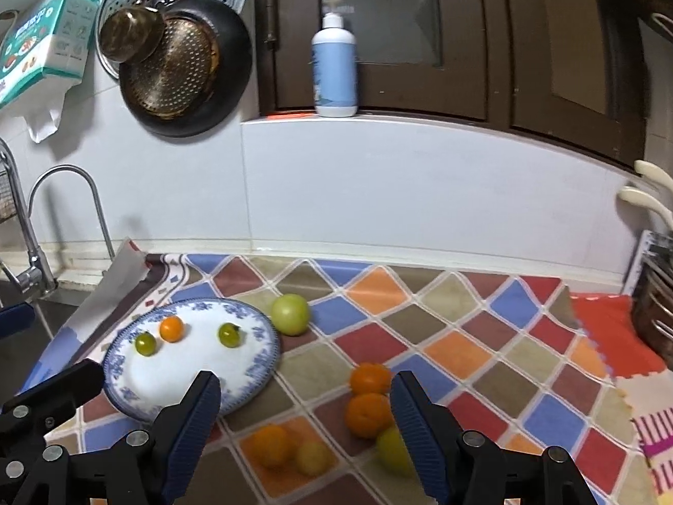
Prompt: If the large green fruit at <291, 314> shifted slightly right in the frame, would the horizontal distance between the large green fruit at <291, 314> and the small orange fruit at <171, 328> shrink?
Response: No

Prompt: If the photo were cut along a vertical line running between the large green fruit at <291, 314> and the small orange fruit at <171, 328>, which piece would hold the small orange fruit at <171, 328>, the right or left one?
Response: Left

